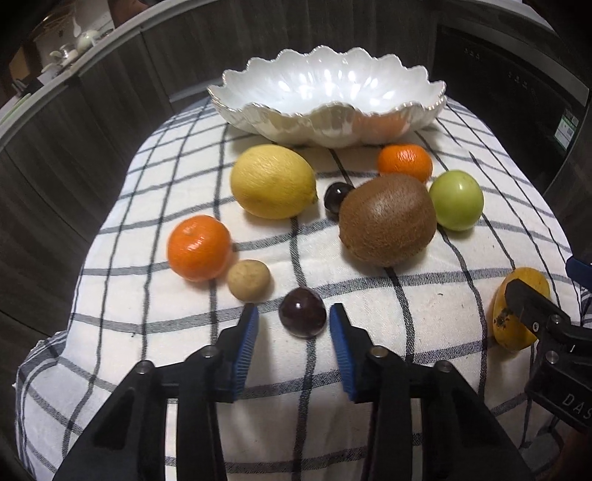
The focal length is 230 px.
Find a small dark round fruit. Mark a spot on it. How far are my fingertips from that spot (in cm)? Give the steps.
Where the fingertips would meet: pixel (292, 309), depth: about 13.1 cm
Small dark round fruit: pixel (303, 314), depth: about 11.5 cm
Ahead = object depth - fingertip depth = 11.5 - 13.1 = -1.6 cm
Right of the fingertips: about 0.6 cm
Down from the fingertips: about -0.1 cm
Distance = sqrt(ahead^2 + right^2 + down^2) = sqrt((-1.6)^2 + 0.6^2 + (-0.1)^2) = 1.7 cm
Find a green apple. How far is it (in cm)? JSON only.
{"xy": [457, 196], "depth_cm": 12.9}
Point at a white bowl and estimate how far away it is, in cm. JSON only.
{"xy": [325, 97], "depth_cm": 28.5}
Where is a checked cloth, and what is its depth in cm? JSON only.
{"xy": [292, 424], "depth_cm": 10.0}
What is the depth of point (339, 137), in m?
0.169
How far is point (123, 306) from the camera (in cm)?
15.1
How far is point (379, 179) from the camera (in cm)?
12.8
